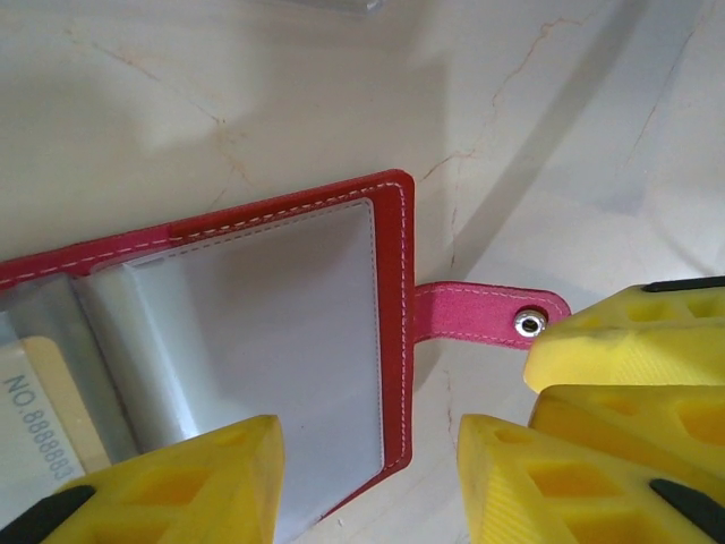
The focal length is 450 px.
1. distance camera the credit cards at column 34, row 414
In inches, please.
Maybe 2.8 inches.
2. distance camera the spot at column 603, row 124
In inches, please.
Maybe 7.1 inches.
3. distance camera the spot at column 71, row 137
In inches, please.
Maybe 2.8 inches.
